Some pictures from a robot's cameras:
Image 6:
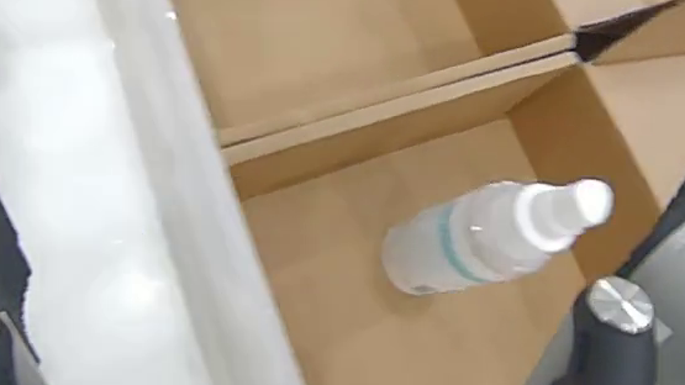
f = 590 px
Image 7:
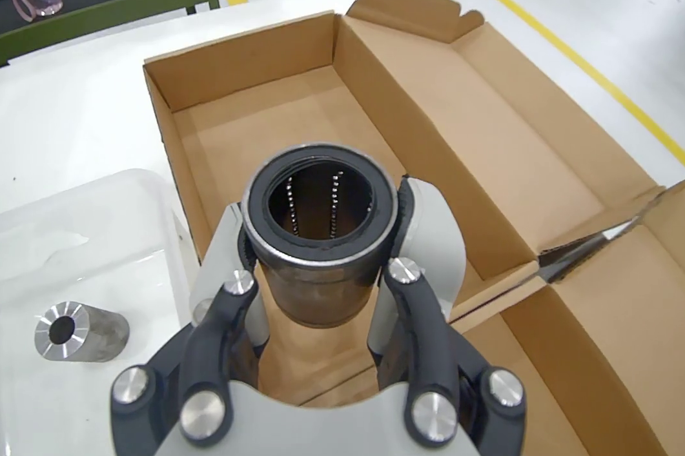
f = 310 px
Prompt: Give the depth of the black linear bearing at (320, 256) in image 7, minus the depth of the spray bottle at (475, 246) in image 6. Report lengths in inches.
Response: -5.5 in.

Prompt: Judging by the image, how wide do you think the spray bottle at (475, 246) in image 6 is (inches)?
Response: 1.6 in.

